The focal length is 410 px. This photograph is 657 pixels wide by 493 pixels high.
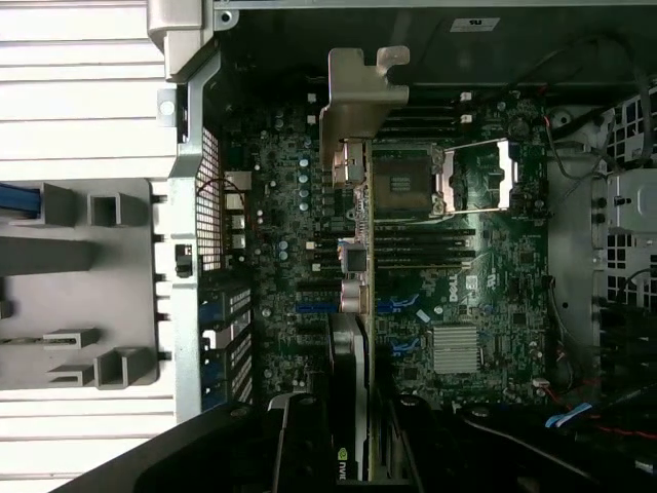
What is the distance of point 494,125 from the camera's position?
0.386m

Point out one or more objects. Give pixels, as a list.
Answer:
- gpu (354,236)

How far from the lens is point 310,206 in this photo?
384 mm

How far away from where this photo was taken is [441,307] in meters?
0.386

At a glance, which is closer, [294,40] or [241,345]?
[294,40]

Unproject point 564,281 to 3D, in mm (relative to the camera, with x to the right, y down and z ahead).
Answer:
(237, 30, 402)

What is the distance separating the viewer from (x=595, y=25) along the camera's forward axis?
277 mm

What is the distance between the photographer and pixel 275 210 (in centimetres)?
37.6

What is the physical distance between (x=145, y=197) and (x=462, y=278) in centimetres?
32.2

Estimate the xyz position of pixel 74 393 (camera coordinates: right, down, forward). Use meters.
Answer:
(-0.258, 0.145, 0.408)

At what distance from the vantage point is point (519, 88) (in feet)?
1.255

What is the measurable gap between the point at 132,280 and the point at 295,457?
374mm

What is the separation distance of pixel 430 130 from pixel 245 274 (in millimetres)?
221

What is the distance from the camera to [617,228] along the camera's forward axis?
0.312 m

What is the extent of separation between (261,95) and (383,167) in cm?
13.6

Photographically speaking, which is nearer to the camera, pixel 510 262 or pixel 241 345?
pixel 241 345

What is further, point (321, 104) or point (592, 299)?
point (592, 299)

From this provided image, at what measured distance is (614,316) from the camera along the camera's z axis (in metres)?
0.330
